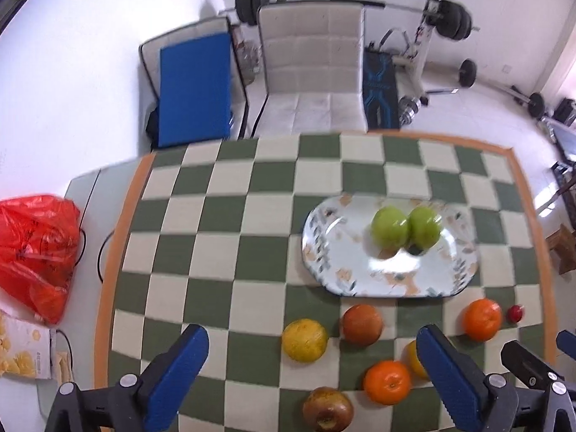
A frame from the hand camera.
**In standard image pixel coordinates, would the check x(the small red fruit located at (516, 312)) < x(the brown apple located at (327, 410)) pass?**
no

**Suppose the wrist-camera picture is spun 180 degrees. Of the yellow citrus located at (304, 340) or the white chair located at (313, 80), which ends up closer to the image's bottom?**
the white chair

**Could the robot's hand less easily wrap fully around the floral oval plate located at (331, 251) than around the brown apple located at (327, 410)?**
yes

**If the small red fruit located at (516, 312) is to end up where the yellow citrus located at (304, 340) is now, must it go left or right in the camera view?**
left

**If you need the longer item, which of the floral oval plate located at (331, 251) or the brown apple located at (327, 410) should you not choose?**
the brown apple

